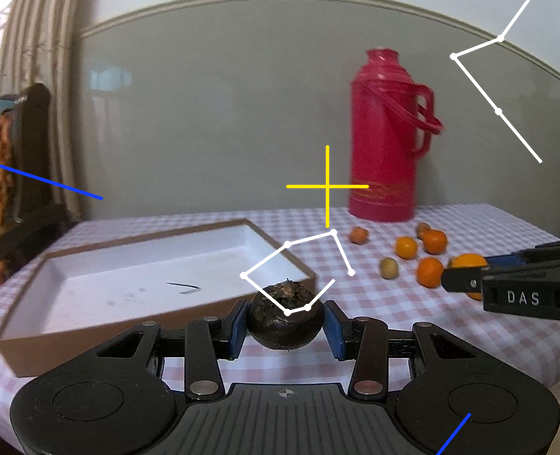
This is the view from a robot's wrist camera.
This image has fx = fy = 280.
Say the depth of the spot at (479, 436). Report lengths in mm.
The spot at (479, 436) has a depth from the camera of 33 millimeters.
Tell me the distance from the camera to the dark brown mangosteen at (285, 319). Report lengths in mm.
The dark brown mangosteen at (285, 319) lies at roughly 116 millimeters from the camera.
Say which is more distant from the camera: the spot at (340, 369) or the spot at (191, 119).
Between the spot at (340, 369) and the spot at (191, 119), the object deeper in the scene is the spot at (191, 119).
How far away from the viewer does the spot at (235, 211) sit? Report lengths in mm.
From where the picture was taken, the spot at (235, 211) is about 663 millimeters away.
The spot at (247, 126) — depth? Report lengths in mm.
The image puts the spot at (247, 126) at a depth of 604 millimeters.
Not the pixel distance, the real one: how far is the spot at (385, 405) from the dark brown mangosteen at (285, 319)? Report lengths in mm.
Going straight from the spot at (385, 405) to the dark brown mangosteen at (285, 319) covers 66 millimeters.
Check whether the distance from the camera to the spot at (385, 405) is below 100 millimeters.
yes
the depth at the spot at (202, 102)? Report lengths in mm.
From the lens, the spot at (202, 102) is about 580 millimeters away.
